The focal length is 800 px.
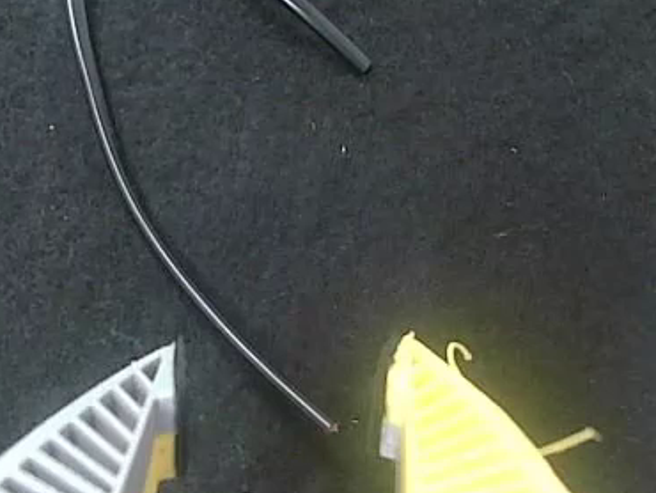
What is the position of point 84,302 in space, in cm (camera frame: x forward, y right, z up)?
(17.0, -5.2, -1.2)

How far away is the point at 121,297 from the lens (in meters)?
0.17

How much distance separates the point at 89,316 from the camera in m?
0.17

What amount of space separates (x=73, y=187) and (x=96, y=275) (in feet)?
0.07

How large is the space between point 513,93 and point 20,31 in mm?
123

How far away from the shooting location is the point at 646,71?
223mm

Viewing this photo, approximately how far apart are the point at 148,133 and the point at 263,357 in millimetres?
59

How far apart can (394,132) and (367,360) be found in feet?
0.19

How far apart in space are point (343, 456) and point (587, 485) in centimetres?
5.5

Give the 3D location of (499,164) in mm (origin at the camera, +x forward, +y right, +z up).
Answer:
(204, 42, 20)

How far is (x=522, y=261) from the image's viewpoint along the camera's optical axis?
0.20 metres

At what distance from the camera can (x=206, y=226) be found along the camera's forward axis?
0.597ft

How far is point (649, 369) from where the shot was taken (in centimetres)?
19.5

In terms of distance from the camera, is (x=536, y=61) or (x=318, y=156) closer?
(x=318, y=156)

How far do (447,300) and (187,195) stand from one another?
0.07 meters

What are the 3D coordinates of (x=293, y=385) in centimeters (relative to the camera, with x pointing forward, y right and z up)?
(17.5, -0.8, -3.0)

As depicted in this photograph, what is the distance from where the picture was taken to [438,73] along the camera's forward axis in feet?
0.69

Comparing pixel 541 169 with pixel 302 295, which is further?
pixel 541 169

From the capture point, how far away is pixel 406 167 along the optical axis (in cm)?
19.8

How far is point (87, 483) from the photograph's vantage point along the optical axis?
3.66 inches
